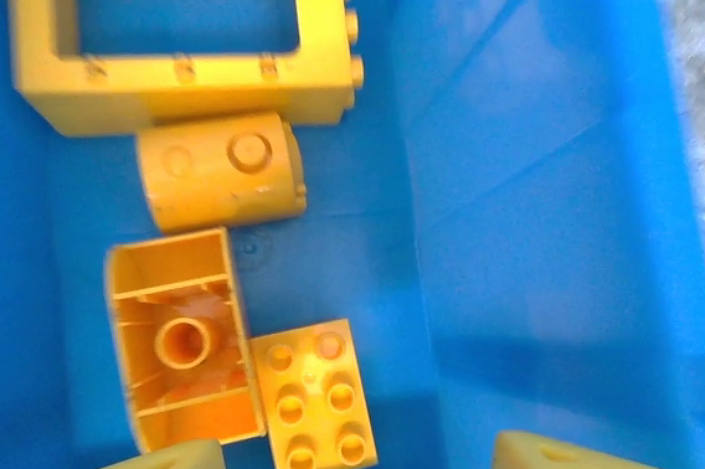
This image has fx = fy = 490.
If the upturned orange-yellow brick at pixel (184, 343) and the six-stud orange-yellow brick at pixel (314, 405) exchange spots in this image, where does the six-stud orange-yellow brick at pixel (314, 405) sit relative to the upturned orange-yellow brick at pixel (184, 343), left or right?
Left
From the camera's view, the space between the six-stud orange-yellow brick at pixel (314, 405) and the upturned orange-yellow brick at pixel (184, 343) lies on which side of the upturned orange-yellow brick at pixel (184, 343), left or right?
Right
